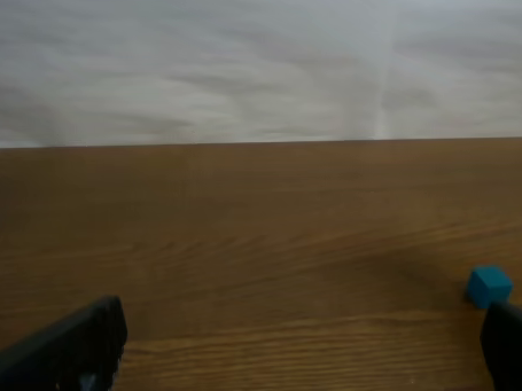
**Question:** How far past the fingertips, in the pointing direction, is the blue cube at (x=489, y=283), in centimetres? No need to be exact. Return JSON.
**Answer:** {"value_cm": 20}

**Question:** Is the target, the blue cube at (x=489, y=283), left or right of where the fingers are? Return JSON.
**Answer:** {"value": "right"}

